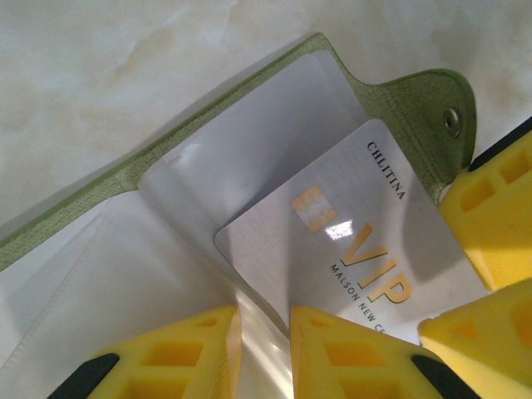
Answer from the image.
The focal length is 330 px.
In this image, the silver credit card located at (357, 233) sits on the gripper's right.
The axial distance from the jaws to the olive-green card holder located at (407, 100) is 6.1 cm.
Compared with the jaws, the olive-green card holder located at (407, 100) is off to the right.
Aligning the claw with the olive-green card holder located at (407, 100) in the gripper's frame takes 5.5 cm to the right and 5.2 cm up.
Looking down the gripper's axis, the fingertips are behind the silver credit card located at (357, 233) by 1.0 cm.
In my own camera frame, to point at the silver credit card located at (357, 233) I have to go up.
